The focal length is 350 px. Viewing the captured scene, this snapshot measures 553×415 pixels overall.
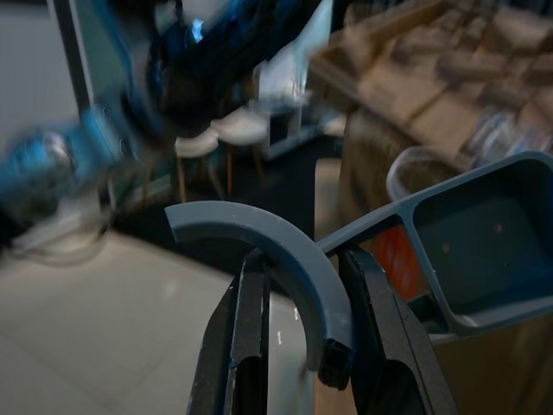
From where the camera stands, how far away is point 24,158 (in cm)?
24.0

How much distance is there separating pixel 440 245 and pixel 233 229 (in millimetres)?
66

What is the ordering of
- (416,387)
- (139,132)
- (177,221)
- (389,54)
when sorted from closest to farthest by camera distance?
1. (416,387)
2. (177,221)
3. (139,132)
4. (389,54)

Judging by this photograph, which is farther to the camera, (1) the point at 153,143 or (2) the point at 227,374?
(1) the point at 153,143

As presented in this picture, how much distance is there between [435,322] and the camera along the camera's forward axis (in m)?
0.113

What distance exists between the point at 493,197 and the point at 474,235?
14mm

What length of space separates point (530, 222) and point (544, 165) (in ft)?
0.066

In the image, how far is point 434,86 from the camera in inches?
15.44

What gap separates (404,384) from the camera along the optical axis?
0.064 meters

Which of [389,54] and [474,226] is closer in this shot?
[474,226]

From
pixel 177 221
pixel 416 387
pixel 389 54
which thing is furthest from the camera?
pixel 389 54

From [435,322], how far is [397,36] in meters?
0.449

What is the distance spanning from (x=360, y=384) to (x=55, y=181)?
0.251 meters

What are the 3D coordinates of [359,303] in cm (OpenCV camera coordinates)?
(1.9, 2.3, 8.2)

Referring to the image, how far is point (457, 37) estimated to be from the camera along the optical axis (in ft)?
1.490

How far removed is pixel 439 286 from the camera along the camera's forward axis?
0.344 ft

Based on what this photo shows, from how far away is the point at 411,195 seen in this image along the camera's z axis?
0.110 m

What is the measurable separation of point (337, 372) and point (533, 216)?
86 mm

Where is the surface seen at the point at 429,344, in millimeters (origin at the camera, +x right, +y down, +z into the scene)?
(30, 28, 68)

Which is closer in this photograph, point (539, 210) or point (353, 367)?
point (353, 367)

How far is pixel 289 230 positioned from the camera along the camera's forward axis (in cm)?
9.2

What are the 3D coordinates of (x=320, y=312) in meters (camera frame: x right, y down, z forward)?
(0.010, 0.025, 0.081)

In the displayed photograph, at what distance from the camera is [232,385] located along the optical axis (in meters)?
0.062
